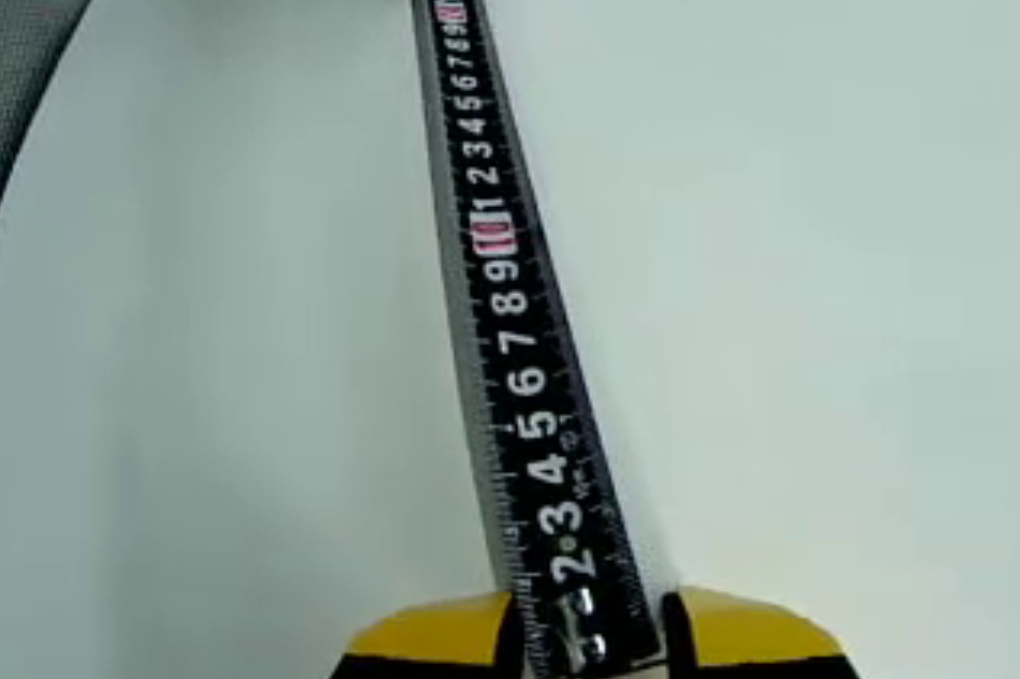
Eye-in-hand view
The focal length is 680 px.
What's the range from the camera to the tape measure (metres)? 0.133 meters
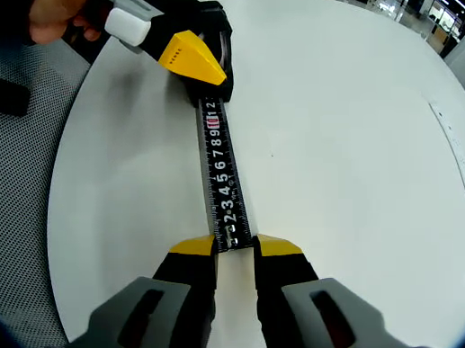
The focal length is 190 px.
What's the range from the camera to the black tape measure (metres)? 0.126 meters
